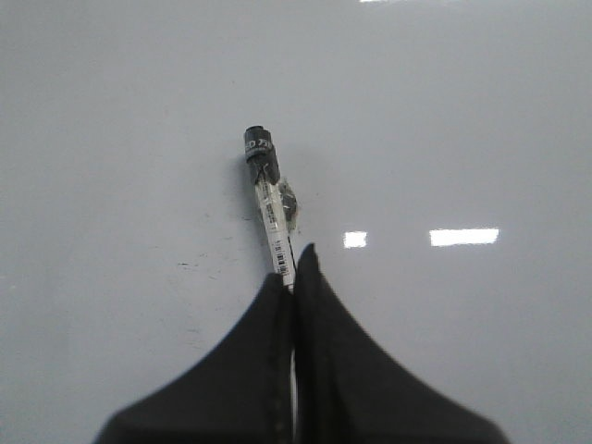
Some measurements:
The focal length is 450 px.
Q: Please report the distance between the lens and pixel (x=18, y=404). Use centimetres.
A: ~30.5 centimetres
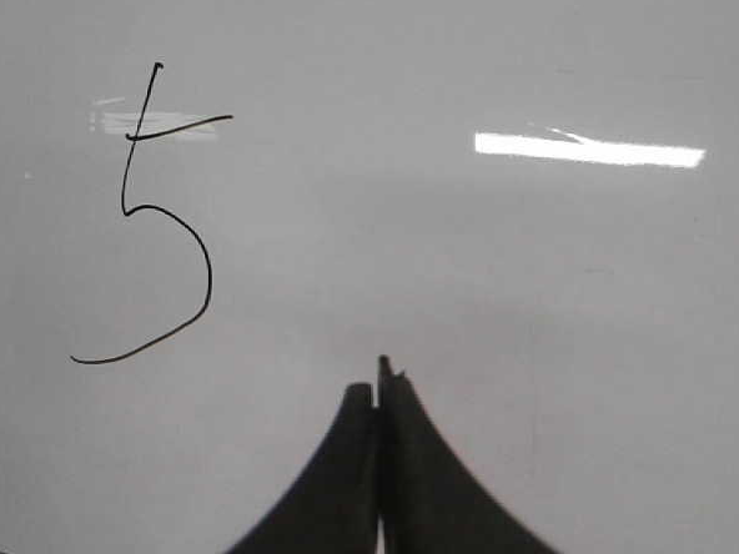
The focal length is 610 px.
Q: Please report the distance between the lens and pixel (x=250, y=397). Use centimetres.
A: ~38.3 centimetres
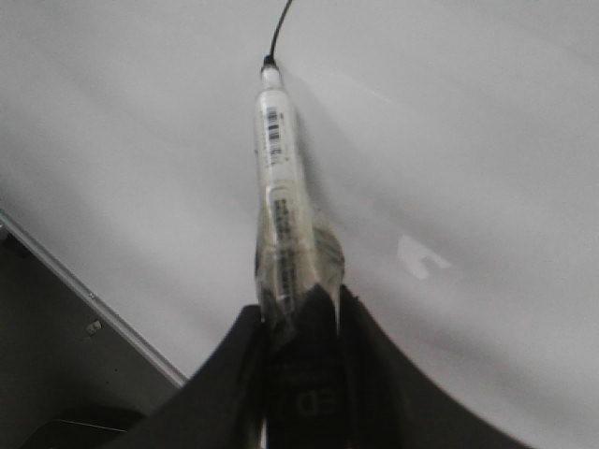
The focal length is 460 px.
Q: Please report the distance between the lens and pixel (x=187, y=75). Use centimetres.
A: ~21.0 centimetres
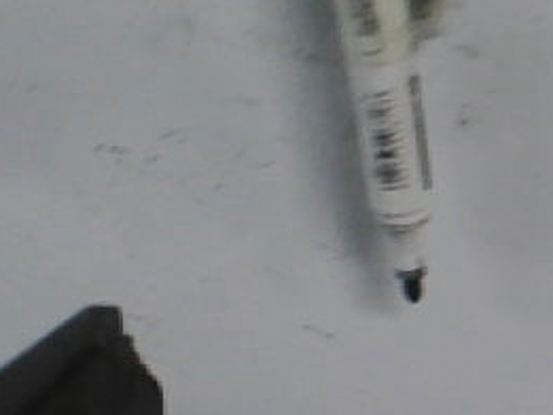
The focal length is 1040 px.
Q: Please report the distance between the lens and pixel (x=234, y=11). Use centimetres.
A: ~25.1 centimetres
